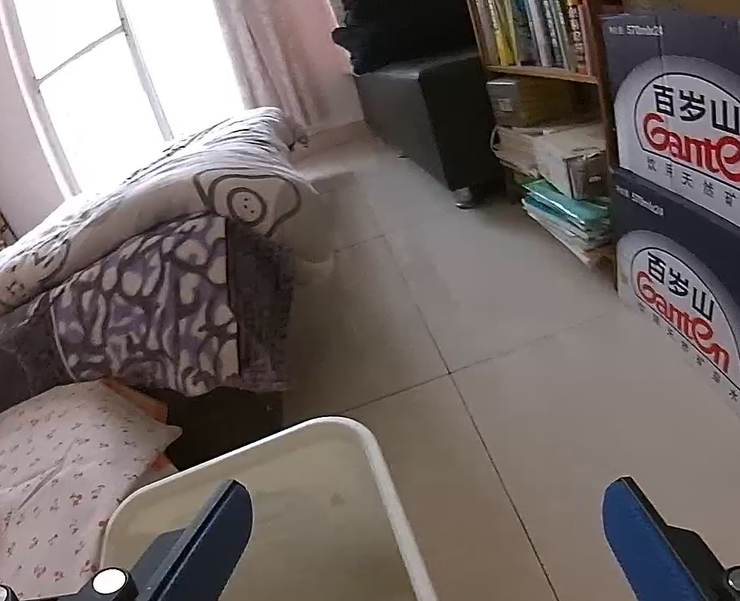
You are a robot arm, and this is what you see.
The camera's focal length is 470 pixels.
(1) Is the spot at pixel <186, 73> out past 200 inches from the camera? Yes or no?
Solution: No.
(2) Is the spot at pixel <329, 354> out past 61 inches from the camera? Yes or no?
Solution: No.
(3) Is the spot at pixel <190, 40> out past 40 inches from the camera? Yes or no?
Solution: Yes.
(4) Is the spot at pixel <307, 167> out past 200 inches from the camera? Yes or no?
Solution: No.
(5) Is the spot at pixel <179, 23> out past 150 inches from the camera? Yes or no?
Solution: No.
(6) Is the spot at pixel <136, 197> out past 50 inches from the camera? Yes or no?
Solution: No.
